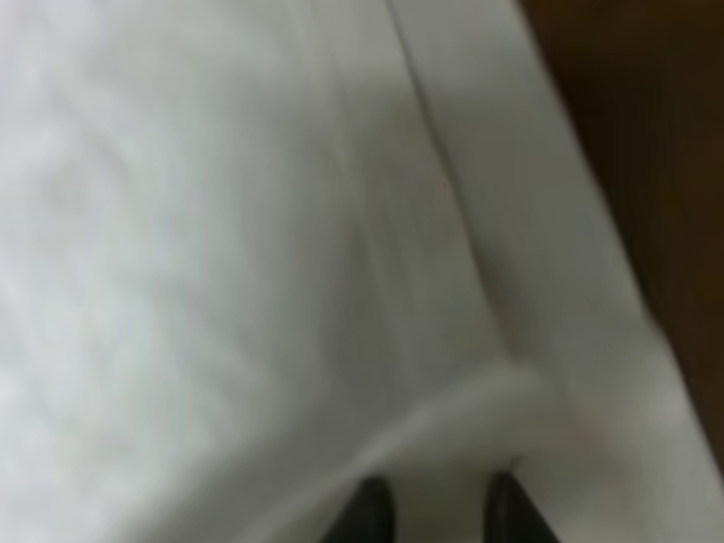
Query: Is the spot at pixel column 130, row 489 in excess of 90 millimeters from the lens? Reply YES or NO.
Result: YES.
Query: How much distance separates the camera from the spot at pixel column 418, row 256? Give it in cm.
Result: 12.7 centimeters.
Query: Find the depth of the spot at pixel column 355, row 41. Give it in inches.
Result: 5.3 inches.
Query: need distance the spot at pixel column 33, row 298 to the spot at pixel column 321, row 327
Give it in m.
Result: 0.065 meters.
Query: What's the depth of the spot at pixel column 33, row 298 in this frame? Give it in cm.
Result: 15.0 centimeters.
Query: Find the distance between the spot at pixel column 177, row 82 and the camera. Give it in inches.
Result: 5.7 inches.
